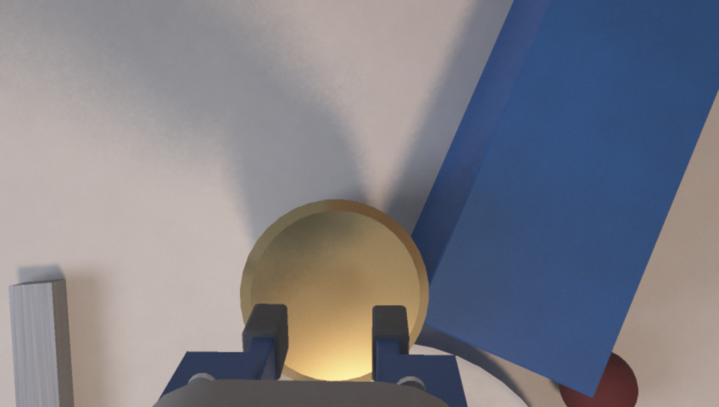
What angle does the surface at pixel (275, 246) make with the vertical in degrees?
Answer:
90
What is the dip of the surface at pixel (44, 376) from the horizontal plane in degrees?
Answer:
0
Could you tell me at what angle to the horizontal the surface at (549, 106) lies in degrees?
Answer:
0
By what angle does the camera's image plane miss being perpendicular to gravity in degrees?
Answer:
6
